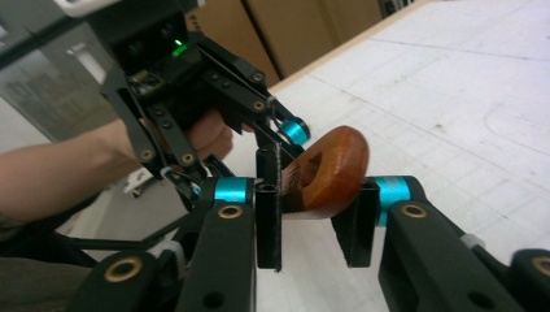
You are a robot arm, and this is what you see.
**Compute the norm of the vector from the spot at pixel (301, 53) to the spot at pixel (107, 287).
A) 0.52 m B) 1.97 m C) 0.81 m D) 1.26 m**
B)

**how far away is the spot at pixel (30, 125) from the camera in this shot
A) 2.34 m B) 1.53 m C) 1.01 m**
A)

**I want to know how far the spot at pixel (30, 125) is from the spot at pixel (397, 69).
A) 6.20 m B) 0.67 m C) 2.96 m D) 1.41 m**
C)

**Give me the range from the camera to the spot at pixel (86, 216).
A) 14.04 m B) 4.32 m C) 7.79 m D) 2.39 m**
D)

